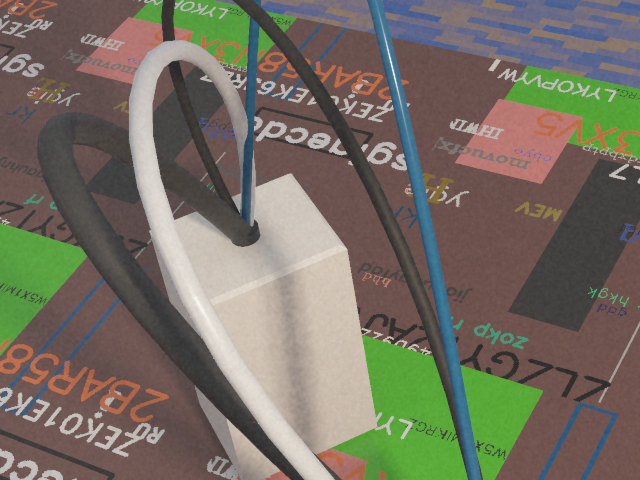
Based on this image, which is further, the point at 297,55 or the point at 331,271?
the point at 331,271

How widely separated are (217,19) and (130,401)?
323 millimetres

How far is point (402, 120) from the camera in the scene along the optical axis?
396 mm

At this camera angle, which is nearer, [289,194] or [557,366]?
[289,194]

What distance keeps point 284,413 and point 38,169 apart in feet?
0.937

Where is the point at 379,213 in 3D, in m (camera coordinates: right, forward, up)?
(0.018, 0.449, 0.008)

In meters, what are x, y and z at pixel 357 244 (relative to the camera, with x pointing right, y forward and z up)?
(0.020, 0.785, -0.002)

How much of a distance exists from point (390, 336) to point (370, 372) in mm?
25

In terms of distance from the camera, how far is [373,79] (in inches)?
34.97

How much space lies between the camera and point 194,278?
352 mm

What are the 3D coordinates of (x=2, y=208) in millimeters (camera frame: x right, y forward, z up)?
(-182, 847, 18)

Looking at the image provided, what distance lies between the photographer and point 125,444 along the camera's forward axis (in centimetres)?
70.5

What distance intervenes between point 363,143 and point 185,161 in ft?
0.340

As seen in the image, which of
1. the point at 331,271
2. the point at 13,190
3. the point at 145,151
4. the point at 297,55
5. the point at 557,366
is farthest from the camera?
the point at 13,190

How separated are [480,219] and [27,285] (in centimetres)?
24.6

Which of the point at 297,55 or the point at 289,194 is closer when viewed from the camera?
the point at 297,55

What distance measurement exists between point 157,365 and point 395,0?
177.1cm

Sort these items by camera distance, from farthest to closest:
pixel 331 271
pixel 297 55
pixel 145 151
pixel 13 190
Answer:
pixel 13 190, pixel 331 271, pixel 297 55, pixel 145 151

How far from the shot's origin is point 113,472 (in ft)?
2.277

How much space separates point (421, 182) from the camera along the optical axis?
401 mm

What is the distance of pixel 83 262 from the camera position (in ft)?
2.638

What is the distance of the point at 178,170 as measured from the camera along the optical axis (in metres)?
0.553

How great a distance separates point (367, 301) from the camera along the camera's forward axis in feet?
2.471
